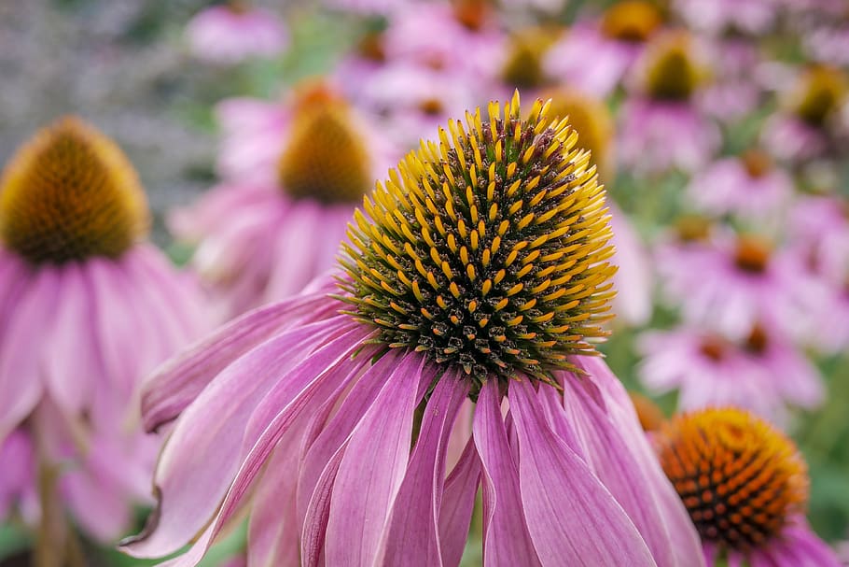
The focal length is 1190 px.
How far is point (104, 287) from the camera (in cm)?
21.2
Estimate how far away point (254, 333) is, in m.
0.155
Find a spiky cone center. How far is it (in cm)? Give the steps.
Position in the image: (487, 247)
Edges: (397, 345), (579, 148)
Span in pixels = √((579 - 397)² + (345 - 148)²) = 268 px
Physical span ≈ 3.4 cm
Depth = focal length · physical span / span in pixels = 1190 · 3.4 / 268 = 15.1 cm
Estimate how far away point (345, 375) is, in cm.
14.9
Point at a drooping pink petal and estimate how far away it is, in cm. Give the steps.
Position in the image: (224, 433)
Edges: (132, 553), (338, 319)
Span in pixels = √((338 - 132)² + (553 - 319)²) = 312 px
Physical span ≈ 3.8 cm
Depth = focal length · physical span / span in pixels = 1190 · 3.8 / 312 = 14.5 cm
